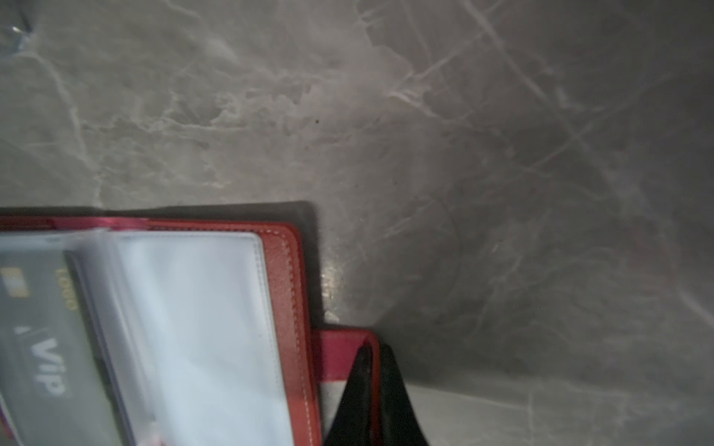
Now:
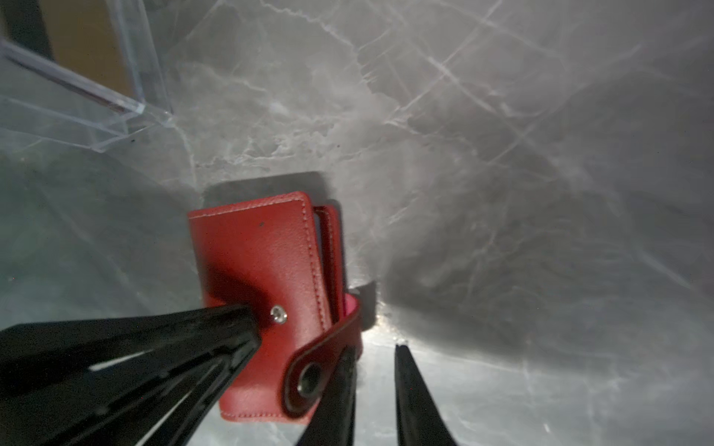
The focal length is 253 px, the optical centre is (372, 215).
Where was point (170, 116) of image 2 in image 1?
[24, 36]
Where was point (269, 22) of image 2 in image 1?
out of view
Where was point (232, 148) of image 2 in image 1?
[144, 106]
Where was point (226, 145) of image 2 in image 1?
[134, 99]
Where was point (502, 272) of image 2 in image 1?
[521, 305]
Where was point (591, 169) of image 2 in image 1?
[650, 190]
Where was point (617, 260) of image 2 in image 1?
[654, 298]
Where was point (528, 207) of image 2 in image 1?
[566, 231]
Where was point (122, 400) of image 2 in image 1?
moved
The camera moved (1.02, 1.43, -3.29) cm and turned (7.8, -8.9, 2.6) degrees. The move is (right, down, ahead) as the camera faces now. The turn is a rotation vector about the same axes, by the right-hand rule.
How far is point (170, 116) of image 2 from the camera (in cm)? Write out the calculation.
In image 1: (24, 36)
Lens distortion: small, but non-square pixels can throw off triangulation
Depth by eye ≈ 14.0 cm
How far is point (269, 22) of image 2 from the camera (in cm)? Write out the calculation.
In image 1: out of view, so can't triangulate
Depth by eye ≈ 11.9 cm
